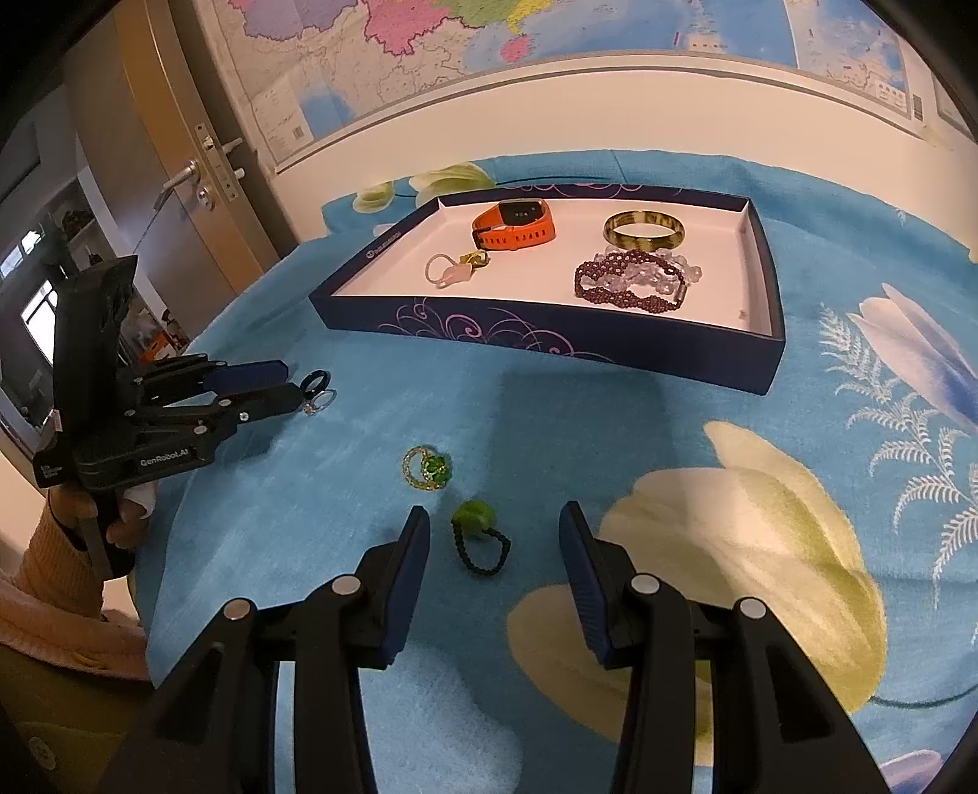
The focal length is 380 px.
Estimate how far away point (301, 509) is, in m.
0.16
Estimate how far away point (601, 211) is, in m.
0.27
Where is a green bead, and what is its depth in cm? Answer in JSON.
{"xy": [474, 517], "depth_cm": 12.8}
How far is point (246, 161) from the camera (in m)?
0.46
